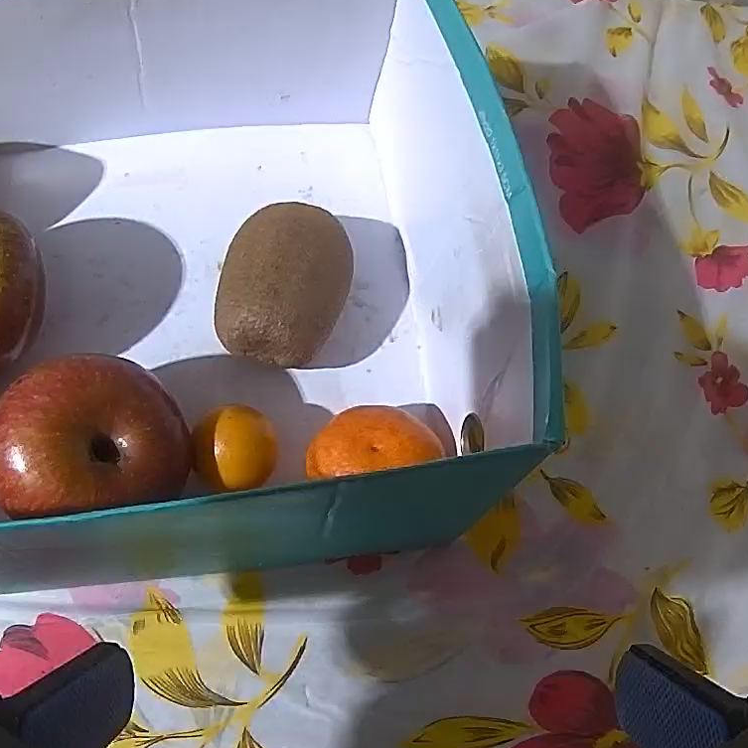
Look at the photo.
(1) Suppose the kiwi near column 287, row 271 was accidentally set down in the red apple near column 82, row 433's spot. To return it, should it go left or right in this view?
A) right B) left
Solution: A
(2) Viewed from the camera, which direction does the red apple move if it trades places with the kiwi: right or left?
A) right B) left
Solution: A
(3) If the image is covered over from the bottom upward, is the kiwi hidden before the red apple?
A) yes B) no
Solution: B
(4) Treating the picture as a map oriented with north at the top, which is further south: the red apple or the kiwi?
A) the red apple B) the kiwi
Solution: A
